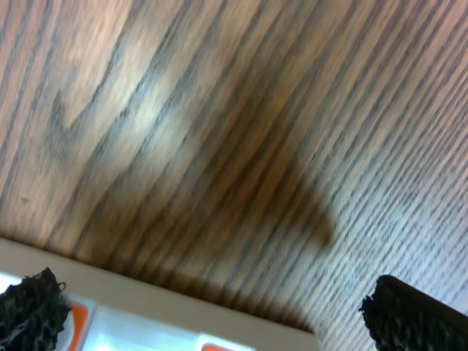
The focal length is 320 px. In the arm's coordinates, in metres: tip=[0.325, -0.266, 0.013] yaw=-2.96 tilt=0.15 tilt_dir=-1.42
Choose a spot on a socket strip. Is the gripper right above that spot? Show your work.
Socket strip: pixel (136, 307)
Going straight down, the gripper lands at: (220, 255)
Error right in the picture ≈ -0.027 m
Error up in the picture ≈ -0.010 m
Picture right, in the arm's axes = (cos(yaw), sin(yaw)) = (cos(-2.96), sin(-2.96)) = (-0.984, -0.181)
Picture up, in the arm's axes = (-sin(yaw), cos(yaw)) = (0.181, -0.984)
Move = error right × picture right + error up × picture up = -0.027 × (-0.984, -0.181) + (-0.010) × (0.181, -0.984) = (0.025, 0.015) m
Goal = tip + move = (0.325, -0.266) + (0.025, 0.015) = (0.350, -0.251) m
Distance to move = √(0.025² + 0.015²) = 0.029 m
Lined up (within 0.02 m)? 0.029 ≥ 0.02, so no
